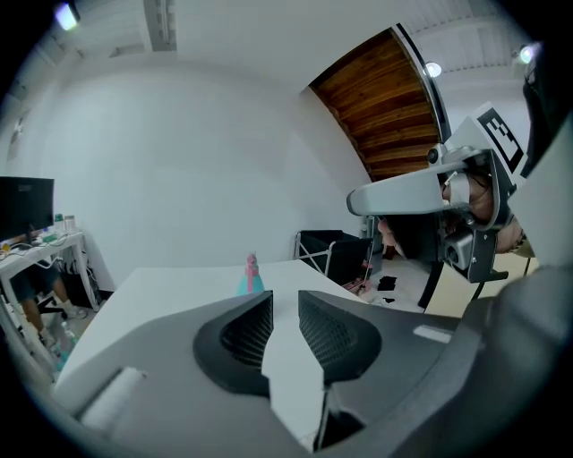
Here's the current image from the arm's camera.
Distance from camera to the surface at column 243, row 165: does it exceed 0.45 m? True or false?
True.

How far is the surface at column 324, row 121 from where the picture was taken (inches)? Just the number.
55.1

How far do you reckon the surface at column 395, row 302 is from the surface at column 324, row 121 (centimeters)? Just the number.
243.4

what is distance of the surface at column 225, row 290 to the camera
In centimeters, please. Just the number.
40.1

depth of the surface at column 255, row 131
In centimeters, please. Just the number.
107.2

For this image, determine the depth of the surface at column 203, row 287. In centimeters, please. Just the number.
38.7

